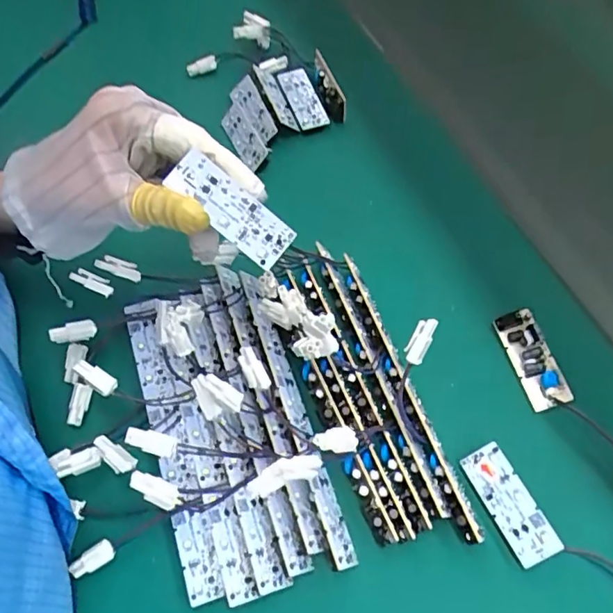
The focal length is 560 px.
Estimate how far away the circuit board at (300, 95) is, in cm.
47.2
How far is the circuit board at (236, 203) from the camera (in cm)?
26.9
